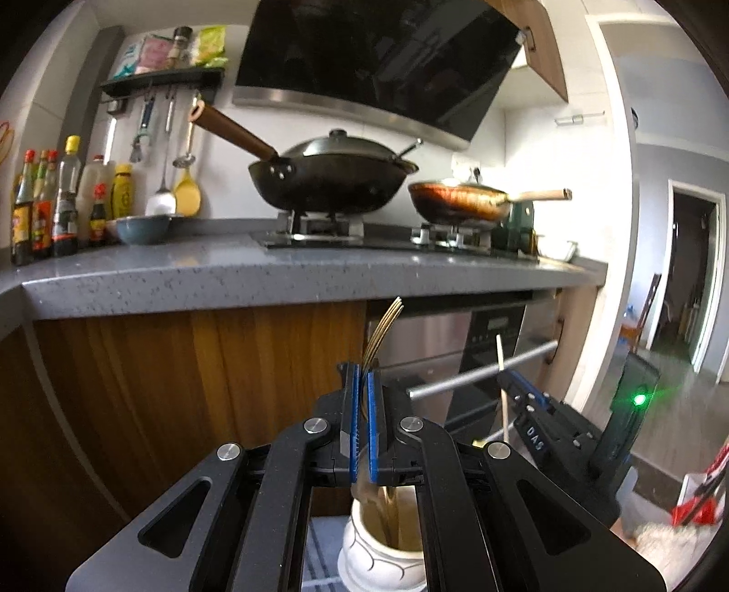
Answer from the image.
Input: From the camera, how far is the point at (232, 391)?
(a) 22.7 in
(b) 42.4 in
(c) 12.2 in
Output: c
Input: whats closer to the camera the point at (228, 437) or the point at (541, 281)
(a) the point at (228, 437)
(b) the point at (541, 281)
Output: a
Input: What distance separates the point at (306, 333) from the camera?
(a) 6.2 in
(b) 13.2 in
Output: b
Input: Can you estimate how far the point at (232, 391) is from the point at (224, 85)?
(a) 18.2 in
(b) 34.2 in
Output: b
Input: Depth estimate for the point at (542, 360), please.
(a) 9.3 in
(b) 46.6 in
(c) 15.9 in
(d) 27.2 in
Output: d
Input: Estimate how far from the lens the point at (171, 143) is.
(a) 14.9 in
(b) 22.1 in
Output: b
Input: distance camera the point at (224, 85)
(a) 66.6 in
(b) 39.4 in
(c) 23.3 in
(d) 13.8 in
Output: c
